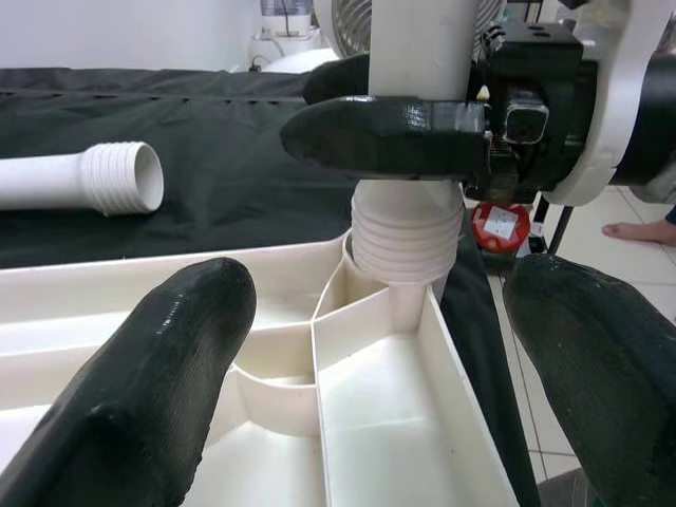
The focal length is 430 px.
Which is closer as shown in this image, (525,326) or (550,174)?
(525,326)

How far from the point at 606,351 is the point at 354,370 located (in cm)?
13.9

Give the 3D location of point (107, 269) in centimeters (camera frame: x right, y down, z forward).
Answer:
(-11.9, 0.9, 21.5)

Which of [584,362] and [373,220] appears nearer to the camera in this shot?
[584,362]

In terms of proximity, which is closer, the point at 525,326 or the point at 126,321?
the point at 126,321

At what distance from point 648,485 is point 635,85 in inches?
4.49

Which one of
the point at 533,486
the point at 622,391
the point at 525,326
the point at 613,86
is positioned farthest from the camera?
the point at 533,486

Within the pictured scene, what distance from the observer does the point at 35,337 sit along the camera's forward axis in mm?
213

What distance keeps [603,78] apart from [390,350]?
13.5 centimetres

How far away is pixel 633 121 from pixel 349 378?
0.14 m

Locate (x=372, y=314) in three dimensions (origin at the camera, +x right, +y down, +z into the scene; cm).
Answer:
(1.4, 2.9, 20.1)

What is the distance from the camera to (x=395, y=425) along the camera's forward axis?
17.3 cm

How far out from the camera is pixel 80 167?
292mm

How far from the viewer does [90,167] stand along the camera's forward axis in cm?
29.2

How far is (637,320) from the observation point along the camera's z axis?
0.216ft

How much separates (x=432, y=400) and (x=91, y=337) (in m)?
0.17

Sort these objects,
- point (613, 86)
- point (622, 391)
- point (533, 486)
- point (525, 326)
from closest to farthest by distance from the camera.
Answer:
point (622, 391) < point (525, 326) < point (613, 86) < point (533, 486)

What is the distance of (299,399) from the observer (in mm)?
169

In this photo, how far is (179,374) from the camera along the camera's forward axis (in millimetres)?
63

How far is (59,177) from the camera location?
0.29 metres

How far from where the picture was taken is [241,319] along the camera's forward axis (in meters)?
0.09

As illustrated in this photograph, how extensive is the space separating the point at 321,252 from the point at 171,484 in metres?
0.17

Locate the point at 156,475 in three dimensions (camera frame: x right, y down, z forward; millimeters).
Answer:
(-26, 32, 60)
